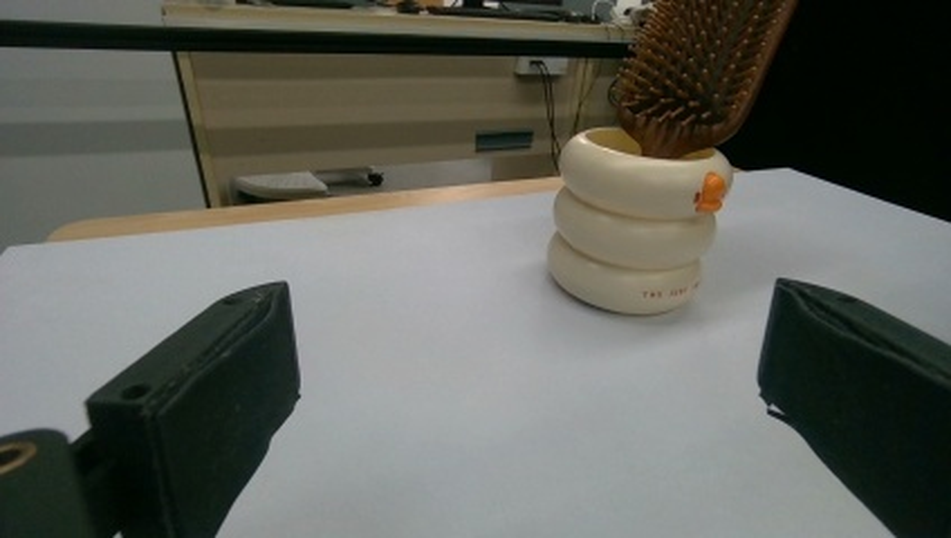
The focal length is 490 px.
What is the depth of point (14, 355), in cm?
24.3
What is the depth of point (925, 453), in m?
0.062
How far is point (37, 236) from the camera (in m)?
1.168
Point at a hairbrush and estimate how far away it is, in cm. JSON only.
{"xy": [705, 45], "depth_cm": 28.8}
